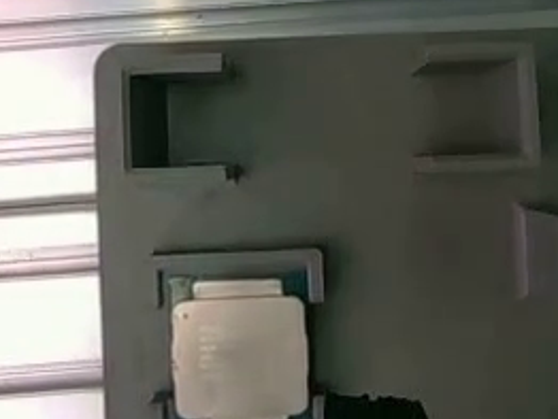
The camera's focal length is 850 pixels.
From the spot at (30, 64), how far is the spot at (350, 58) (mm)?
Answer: 111
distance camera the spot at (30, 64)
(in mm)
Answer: 293
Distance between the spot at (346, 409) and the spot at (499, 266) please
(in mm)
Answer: 137
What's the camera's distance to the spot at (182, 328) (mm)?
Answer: 278
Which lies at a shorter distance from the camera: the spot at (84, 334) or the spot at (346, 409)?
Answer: spot at (346, 409)
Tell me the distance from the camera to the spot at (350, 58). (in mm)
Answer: 284
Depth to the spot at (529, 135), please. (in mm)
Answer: 246
